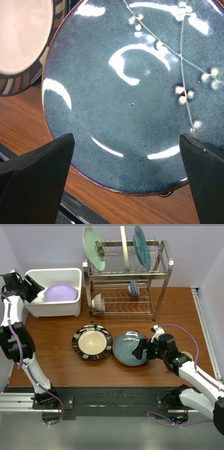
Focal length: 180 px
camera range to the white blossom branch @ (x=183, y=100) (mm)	163
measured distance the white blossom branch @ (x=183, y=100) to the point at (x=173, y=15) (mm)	77
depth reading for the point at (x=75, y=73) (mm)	220
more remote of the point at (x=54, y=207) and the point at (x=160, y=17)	point at (x=160, y=17)
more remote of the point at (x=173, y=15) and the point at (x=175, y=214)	point at (x=175, y=214)
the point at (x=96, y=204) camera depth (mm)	269
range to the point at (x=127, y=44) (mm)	191
